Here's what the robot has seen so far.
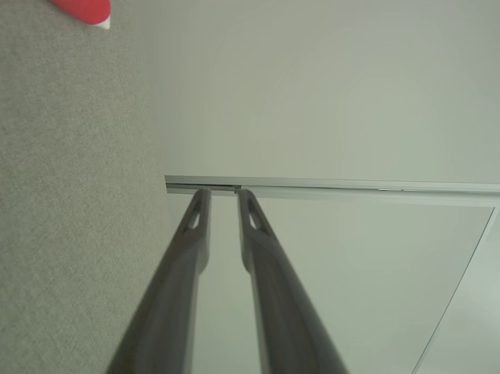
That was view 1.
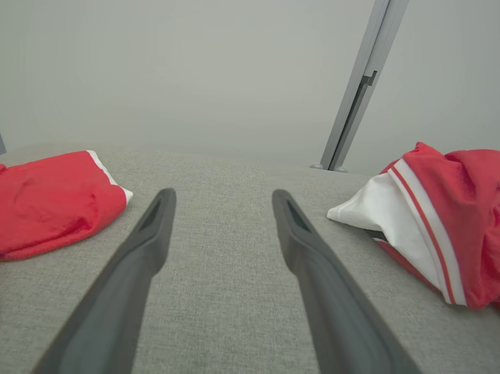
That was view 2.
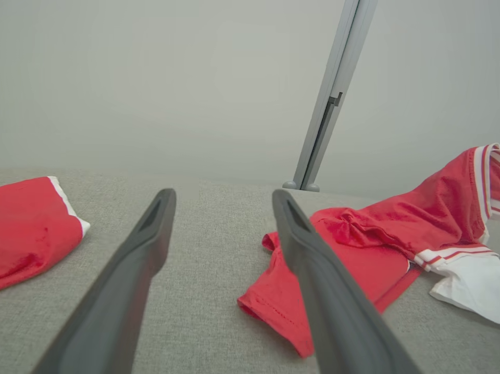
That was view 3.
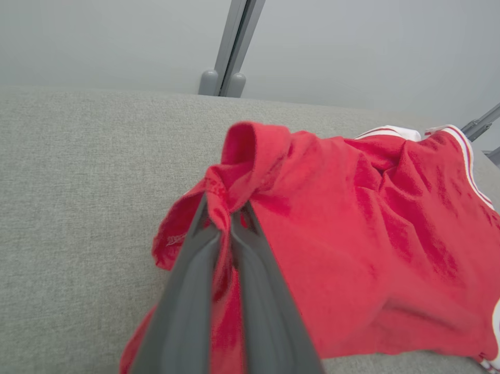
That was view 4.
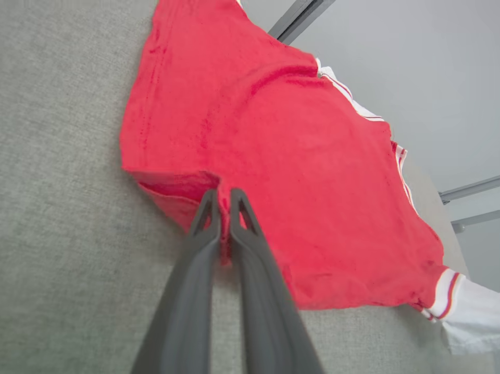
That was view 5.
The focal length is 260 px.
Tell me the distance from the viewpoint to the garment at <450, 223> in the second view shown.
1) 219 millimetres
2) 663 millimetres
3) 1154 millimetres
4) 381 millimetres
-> 1) 219 millimetres
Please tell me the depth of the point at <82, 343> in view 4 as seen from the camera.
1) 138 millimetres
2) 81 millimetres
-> 1) 138 millimetres
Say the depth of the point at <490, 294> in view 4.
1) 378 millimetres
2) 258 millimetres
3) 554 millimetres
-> 2) 258 millimetres
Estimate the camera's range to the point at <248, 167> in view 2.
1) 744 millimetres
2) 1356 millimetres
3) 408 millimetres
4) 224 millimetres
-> 3) 408 millimetres
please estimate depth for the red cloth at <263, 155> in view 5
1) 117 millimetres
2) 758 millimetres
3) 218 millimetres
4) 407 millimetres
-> 3) 218 millimetres
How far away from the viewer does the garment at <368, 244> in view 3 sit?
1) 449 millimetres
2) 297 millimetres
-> 2) 297 millimetres
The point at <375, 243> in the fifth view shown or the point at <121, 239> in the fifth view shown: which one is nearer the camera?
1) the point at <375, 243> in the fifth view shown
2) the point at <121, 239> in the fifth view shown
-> 2) the point at <121, 239> in the fifth view shown
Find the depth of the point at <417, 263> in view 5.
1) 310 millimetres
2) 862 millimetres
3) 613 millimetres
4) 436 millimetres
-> 1) 310 millimetres
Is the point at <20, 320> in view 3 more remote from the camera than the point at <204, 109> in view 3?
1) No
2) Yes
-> 1) No
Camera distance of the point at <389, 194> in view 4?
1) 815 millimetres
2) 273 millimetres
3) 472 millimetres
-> 2) 273 millimetres
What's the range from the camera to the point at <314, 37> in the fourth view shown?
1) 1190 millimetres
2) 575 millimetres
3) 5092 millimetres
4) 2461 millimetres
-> 2) 575 millimetres
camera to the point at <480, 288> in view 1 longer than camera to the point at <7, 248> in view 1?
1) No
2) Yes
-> 2) Yes
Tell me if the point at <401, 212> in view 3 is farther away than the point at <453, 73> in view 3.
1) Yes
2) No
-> 2) No
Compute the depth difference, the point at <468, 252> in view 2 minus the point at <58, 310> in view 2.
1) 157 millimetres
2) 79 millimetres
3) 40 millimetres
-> 3) 40 millimetres
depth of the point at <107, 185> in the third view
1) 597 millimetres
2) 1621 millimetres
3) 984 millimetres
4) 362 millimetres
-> 4) 362 millimetres
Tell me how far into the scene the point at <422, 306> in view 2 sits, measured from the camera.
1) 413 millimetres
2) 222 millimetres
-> 2) 222 millimetres
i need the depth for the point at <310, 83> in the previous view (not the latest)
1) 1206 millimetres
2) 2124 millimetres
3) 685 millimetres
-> 3) 685 millimetres
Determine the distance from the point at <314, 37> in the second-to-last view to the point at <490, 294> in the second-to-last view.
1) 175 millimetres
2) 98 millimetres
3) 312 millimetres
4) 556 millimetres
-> 4) 556 millimetres
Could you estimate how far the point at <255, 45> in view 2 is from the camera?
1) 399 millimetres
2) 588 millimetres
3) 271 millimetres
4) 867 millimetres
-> 2) 588 millimetres
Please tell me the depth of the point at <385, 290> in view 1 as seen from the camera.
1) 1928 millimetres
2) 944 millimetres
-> 2) 944 millimetres
